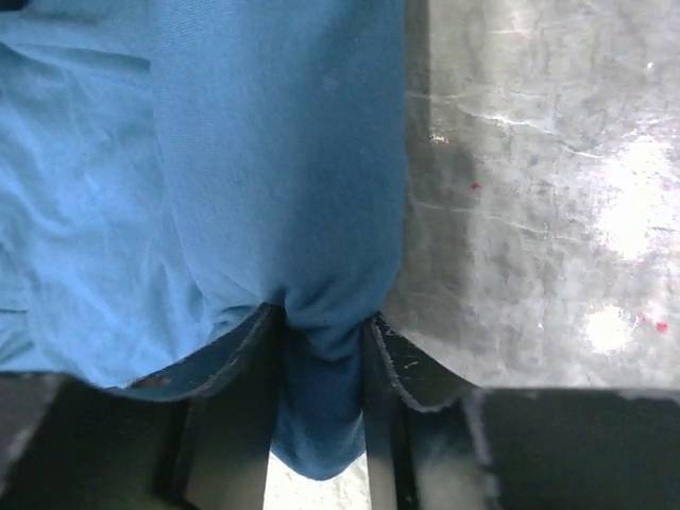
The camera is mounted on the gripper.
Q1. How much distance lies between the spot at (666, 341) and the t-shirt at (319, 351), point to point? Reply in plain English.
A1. approx 10.3 centimeters

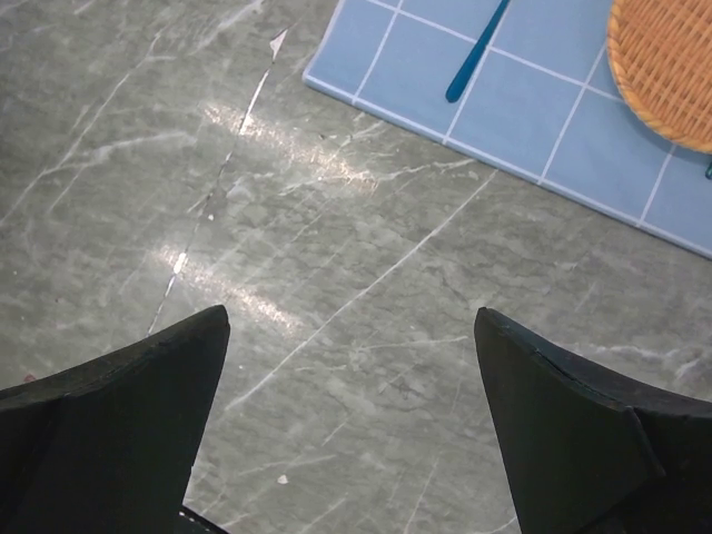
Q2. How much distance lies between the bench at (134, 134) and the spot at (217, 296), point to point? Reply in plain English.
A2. approx 16.7 centimeters

